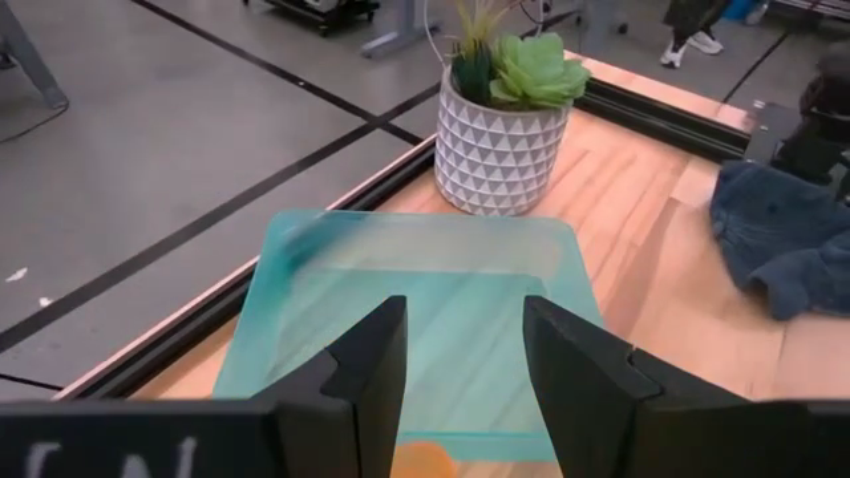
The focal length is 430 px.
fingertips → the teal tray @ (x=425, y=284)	288 millimetres.
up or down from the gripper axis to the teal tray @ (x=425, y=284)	Down.
